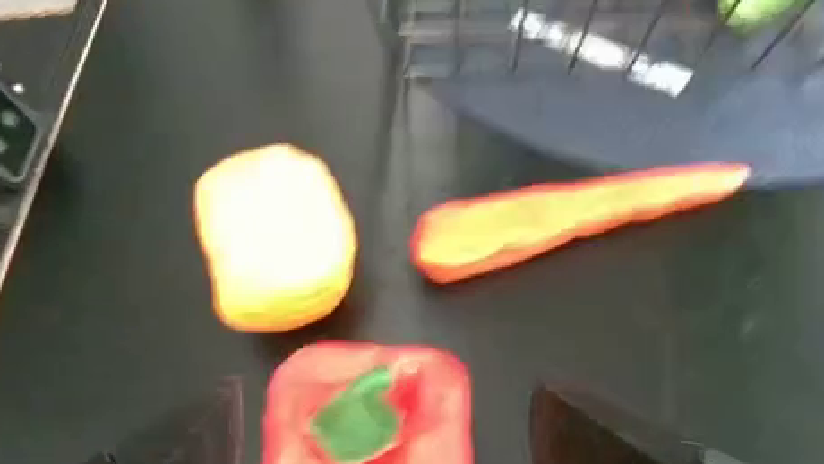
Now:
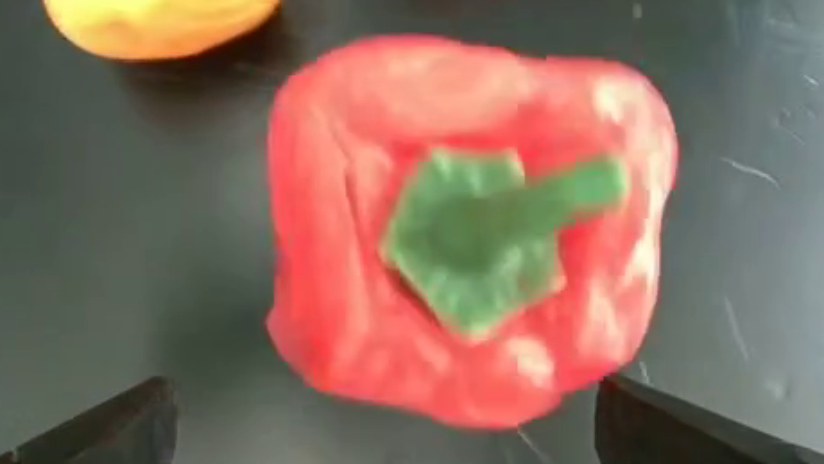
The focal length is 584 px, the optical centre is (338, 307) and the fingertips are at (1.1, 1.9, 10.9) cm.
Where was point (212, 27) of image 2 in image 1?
[301, 316]
